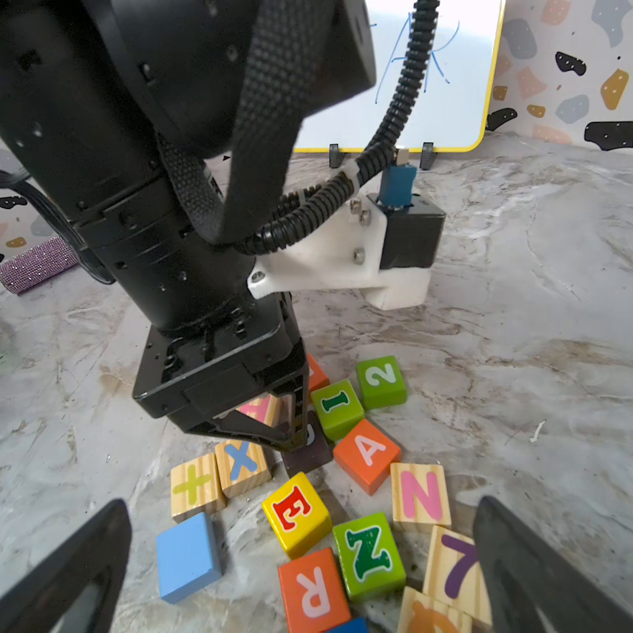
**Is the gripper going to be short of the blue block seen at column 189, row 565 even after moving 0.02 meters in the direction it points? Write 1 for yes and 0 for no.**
1

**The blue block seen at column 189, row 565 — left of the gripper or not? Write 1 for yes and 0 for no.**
1

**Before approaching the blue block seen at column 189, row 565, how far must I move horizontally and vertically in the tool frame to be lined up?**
left by 0.061 meters; down by 0.107 meters

